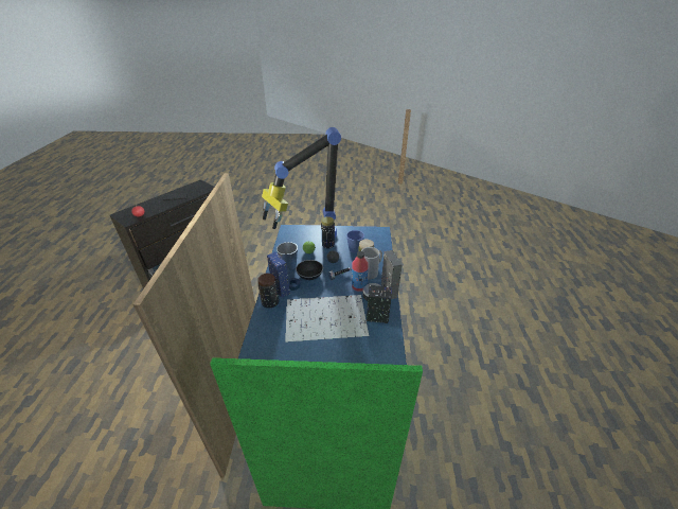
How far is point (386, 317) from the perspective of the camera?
1.30 meters

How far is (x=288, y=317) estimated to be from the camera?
4.411 feet

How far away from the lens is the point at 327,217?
1.63 metres

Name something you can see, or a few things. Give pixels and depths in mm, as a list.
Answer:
- mug [372, 262]: 1459 mm
- box [279, 273]: 1349 mm
- jar [327, 232]: 1625 mm

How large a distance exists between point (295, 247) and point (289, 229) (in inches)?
11.19

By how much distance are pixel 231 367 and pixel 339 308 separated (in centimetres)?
50.3

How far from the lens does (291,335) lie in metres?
1.28

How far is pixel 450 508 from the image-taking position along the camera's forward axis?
1650mm

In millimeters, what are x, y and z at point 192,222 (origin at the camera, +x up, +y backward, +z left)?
(124, -1362, 561)

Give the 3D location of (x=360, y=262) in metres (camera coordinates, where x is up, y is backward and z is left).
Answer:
(-0.031, -1.381, -0.084)

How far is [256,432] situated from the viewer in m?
1.22

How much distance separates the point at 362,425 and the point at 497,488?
104.7 cm

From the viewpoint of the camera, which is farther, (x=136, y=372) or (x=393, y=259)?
(x=136, y=372)

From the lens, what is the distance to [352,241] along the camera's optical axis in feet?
5.28

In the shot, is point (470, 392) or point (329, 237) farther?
point (470, 392)

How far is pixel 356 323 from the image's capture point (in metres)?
1.32

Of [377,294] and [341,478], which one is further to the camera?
[341,478]

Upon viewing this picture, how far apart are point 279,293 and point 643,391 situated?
2.25 meters
